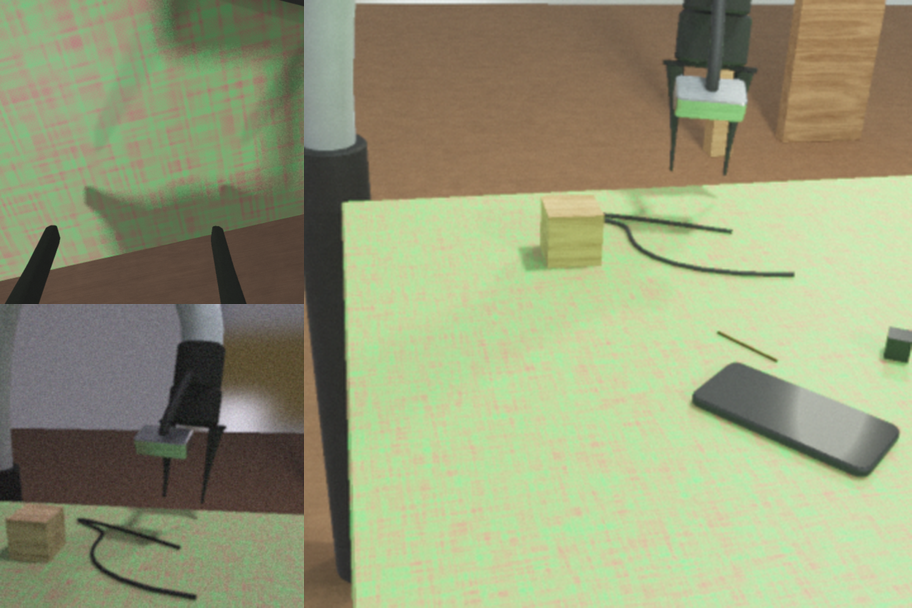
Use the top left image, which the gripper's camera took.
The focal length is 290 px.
Prompt: i need the depth for the spot at 265,111
Reply in plain English.
Response: The distance between the lens and the spot at 265,111 is 12.1 cm.

Prompt: Identify the one closer to the camera: the spot at 287,285 or the spot at 205,104. Reply in plain English.
Response: Of the two, the spot at 287,285 and the spot at 205,104, the one nearest the camera is the spot at 205,104.

Prompt: distance from camera to the spot at 273,271? Reply in plain English.
Response: The distance from the camera to the spot at 273,271 is 96.3 cm.

Prompt: How much distance separates the camera from the spot at 302,22? Reply in plain English.
Response: The distance from the camera to the spot at 302,22 comes out to 10.9 cm.

Prompt: camera to the spot at 187,218 distance pls
Reply in plain English.
Response: The distance from the camera to the spot at 187,218 comes out to 13.8 cm.

Prompt: Depth of the spot at 242,254 from the viewer? Reply in plain English.
Response: Seen from the camera, the spot at 242,254 lies at a depth of 93.7 cm.

